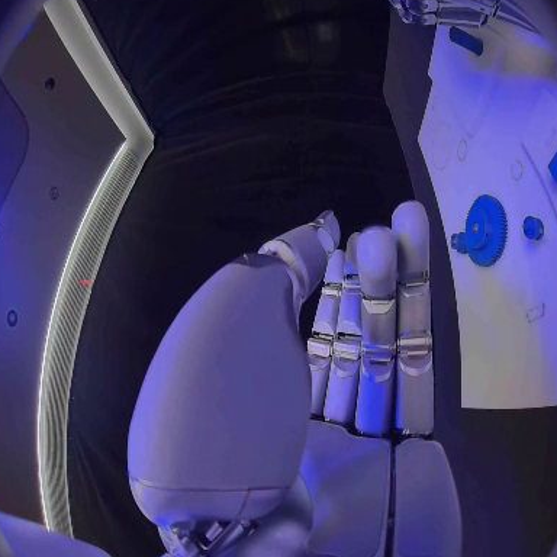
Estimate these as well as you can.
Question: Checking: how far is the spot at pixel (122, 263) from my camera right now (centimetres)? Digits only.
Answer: 101.4

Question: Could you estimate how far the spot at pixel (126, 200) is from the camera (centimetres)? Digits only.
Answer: 122.0

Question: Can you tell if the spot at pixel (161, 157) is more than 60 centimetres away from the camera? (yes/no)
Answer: Yes

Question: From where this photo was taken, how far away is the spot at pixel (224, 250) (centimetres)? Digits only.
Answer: 81.3

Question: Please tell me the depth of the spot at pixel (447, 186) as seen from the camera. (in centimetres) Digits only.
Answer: 21.5

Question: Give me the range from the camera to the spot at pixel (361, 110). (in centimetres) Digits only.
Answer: 85.1

